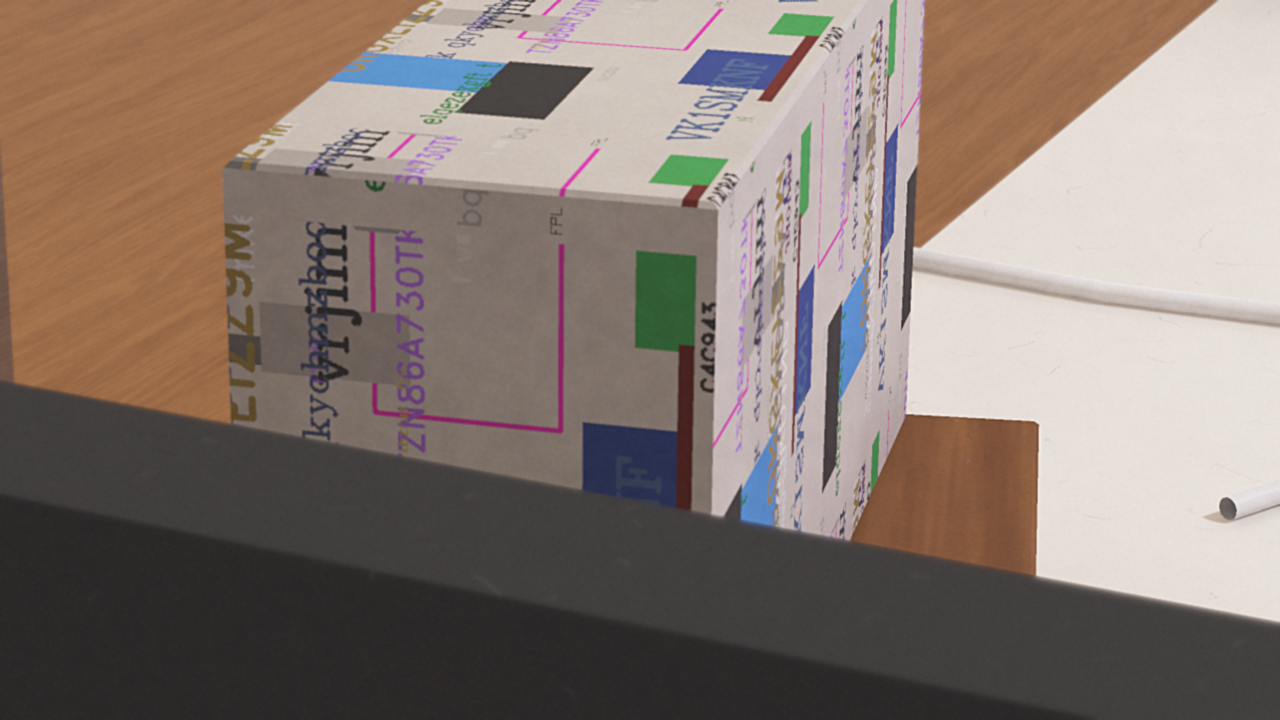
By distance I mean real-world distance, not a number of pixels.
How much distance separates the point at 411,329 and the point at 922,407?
1.187 ft

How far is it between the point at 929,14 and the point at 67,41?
0.992 m

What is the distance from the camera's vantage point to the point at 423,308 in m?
0.422

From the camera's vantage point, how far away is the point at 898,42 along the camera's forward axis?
21.46 inches

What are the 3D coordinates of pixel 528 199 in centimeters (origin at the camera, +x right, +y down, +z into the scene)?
(-1.4, -2.0, 41.3)

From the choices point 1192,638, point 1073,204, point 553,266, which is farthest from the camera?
point 1073,204

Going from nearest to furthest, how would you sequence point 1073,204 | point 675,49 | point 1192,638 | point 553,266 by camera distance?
point 1192,638
point 553,266
point 675,49
point 1073,204

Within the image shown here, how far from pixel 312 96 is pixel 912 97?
149mm

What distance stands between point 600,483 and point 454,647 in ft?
0.630

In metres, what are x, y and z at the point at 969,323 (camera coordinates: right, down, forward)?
(0.084, -0.009, 0.827)

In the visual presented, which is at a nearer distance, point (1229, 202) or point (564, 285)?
point (564, 285)

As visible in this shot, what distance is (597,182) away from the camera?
0.415m

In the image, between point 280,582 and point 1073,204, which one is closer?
point 280,582

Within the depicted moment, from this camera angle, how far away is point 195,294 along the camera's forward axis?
2.847 metres

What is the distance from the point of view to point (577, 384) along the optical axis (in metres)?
0.420

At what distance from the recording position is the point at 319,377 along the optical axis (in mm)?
429

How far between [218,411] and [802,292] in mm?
2141

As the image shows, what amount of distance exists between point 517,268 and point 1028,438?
0.195 meters

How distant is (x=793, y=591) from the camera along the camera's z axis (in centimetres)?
23.1

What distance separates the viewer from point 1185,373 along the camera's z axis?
79.5 cm

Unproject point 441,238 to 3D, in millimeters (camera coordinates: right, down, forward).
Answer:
(-25, -16, 418)

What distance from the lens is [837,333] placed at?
0.510m
